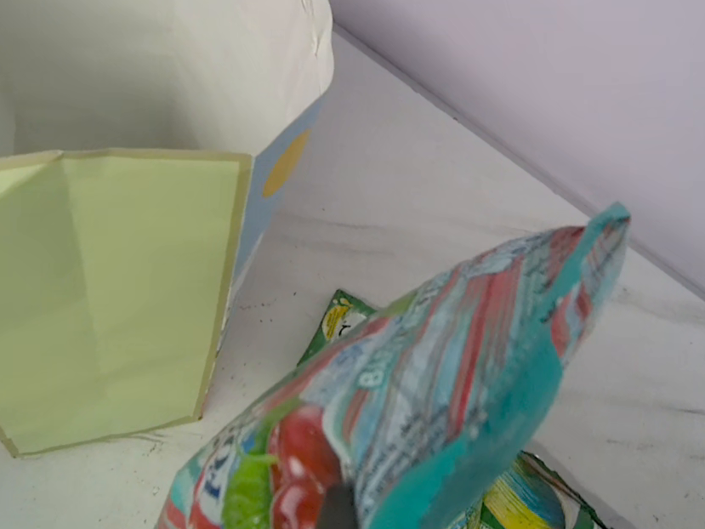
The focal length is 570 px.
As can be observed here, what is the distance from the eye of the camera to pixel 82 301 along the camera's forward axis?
8.58 inches

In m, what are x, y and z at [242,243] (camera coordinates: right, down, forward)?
(-0.042, -0.009, 0.221)

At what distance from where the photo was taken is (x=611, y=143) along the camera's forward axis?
53.8 centimetres

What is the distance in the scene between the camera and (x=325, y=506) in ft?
0.299

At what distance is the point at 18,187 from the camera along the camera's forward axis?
0.526ft

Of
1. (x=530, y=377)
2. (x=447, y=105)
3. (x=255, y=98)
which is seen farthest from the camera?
(x=447, y=105)

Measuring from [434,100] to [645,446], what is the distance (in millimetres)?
362

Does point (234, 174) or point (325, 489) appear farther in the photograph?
point (234, 174)

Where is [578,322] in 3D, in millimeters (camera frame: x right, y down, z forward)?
(38, 9, 97)

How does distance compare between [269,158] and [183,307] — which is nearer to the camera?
[269,158]

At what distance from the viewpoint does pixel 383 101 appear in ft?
1.856

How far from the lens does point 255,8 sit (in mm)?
273

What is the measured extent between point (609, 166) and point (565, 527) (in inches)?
12.46

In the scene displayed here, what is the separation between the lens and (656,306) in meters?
0.552

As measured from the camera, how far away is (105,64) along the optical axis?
370mm

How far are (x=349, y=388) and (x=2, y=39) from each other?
1.160 feet

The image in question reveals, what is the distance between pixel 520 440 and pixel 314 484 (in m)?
0.033

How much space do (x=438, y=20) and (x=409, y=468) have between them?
1.758 ft

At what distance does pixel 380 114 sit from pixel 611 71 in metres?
0.213

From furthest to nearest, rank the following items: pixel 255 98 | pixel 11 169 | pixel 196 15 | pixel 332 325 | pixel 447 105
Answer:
pixel 447 105, pixel 332 325, pixel 196 15, pixel 255 98, pixel 11 169

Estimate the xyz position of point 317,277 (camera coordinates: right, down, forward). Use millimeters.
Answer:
(-28, 8, 469)

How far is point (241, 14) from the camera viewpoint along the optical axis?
0.941 feet
